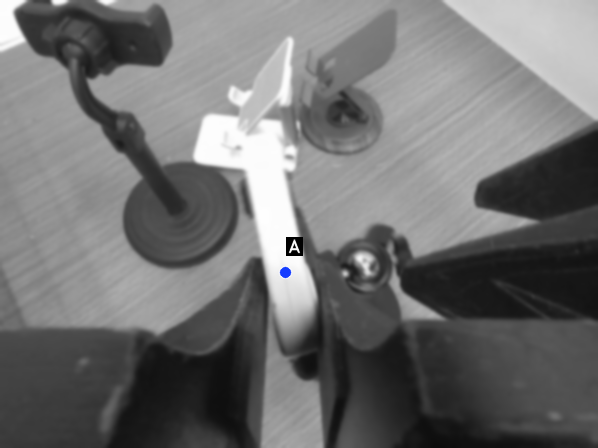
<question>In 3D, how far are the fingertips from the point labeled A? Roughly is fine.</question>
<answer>It's 2 inches.</answer>
